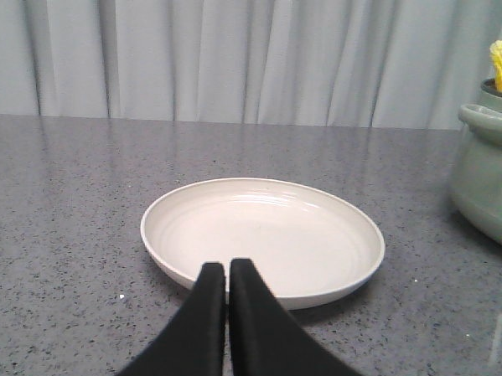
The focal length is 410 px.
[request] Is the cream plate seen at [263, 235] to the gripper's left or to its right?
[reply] Right.
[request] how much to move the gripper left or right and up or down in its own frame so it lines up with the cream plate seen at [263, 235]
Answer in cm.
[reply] 3.9 centimetres to the right / 11.1 centimetres down.
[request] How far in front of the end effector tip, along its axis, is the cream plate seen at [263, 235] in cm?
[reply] 23.2 centimetres.
